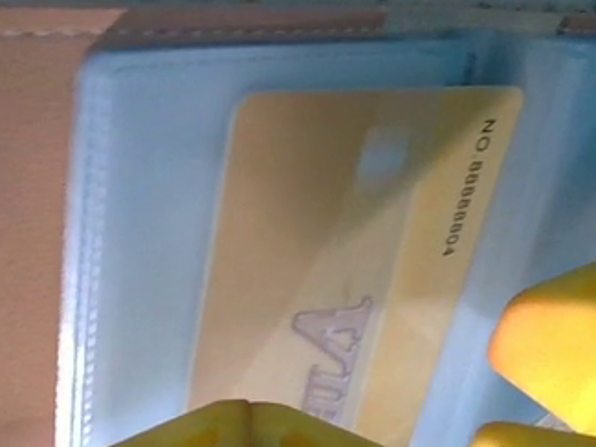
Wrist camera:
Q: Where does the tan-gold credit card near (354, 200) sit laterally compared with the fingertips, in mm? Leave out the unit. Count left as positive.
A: -16
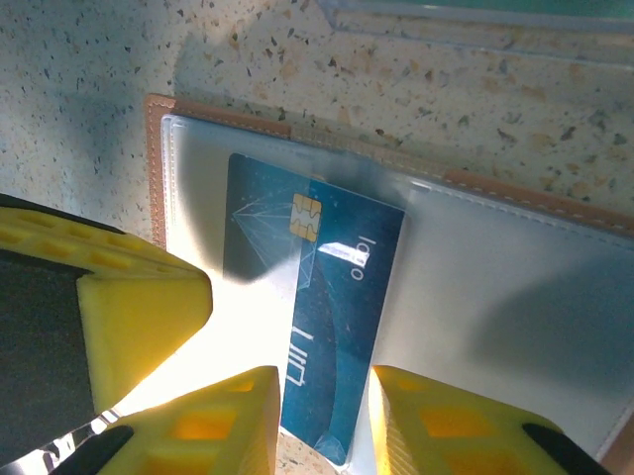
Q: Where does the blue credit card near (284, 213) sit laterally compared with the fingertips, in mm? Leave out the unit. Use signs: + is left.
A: 11
